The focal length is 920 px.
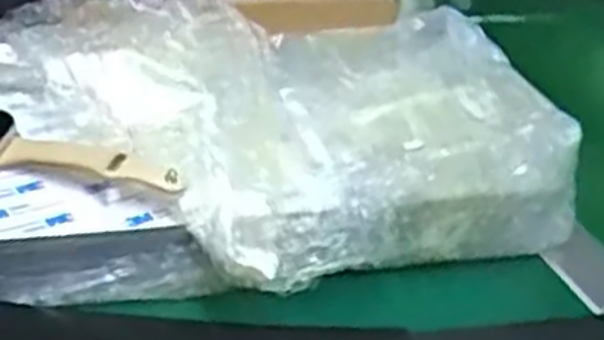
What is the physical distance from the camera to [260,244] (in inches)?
15.54

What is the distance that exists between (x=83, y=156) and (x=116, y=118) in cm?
3.4

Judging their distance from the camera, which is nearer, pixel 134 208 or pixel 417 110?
pixel 134 208

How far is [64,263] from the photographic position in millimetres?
382

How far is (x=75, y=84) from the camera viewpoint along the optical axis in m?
0.436

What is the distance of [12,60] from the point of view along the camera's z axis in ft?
1.441

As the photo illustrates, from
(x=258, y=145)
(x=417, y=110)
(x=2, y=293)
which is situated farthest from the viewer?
(x=417, y=110)

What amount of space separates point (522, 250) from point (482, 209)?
44 mm

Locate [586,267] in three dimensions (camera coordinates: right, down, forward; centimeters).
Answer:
(14.8, 5.2, 50.5)

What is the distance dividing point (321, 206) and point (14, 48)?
169mm

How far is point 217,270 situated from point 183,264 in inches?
0.72

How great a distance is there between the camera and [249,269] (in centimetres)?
38.6

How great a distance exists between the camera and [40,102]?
1.478ft

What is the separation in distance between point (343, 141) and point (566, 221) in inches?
4.96

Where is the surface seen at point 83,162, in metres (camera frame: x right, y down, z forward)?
(-0.098, -0.004, 0.405)

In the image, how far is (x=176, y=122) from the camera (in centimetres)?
42.2

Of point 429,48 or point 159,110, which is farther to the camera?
point 429,48

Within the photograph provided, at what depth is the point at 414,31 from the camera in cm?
53.4

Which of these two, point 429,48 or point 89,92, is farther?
point 429,48

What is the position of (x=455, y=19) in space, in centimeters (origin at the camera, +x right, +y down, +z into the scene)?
(8.5, -8.5, 53.4)

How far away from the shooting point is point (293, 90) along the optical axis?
472 mm

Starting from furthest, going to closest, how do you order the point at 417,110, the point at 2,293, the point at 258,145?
1. the point at 417,110
2. the point at 258,145
3. the point at 2,293
